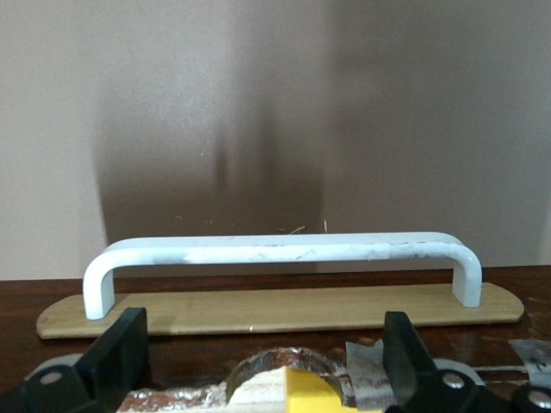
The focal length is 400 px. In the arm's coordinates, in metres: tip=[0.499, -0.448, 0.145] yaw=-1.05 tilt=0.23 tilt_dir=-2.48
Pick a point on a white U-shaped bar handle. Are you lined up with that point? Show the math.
White U-shaped bar handle: at (259, 248)
Going straight down, the gripper lands at: (265, 321)
Error right in the picture ≈ -0.001 m
Error up in the picture ≈ 0.032 m
Picture right, in the arm's axes = (cos(yaw), sin(yaw)) = (cos(-1.05), sin(-1.05)) = (0.498, -0.867)
Picture up, in the arm's axes = (-sin(yaw), cos(yaw)) = (0.867, 0.498)
Move = error right * picture right + error up * picture up = -0.001 * (0.498, -0.867) + 0.032 * (0.867, 0.498) = (0.027, 0.017) m
Target = tip + move = (0.499, -0.448) + (0.027, 0.017) = (0.526, -0.431) m
Length of the move = sqrt(0.027^2 + 0.017^2) = 0.032 m
Lined up (within 0.02 m)? 0.032 >= 0.02, so no
